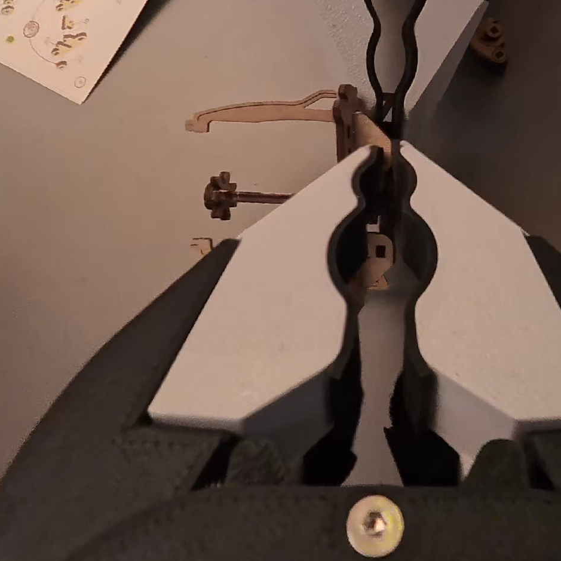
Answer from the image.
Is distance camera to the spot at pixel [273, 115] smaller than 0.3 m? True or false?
True
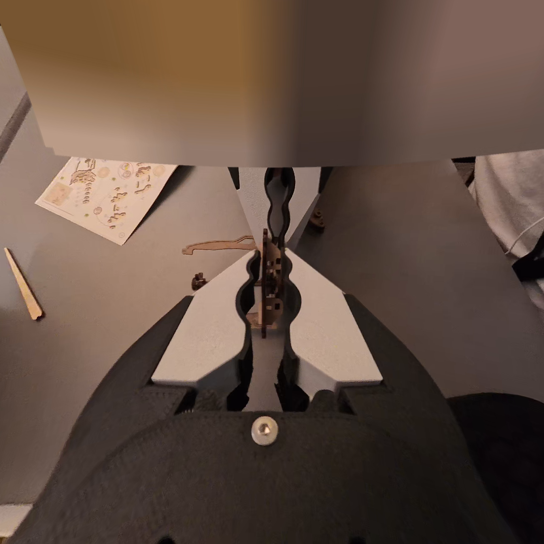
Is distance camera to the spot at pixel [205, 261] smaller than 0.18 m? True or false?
False
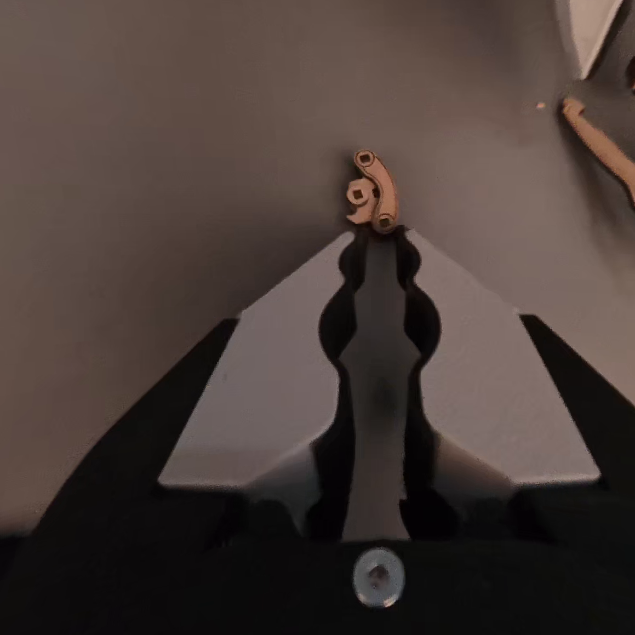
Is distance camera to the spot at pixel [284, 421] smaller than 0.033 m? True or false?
False
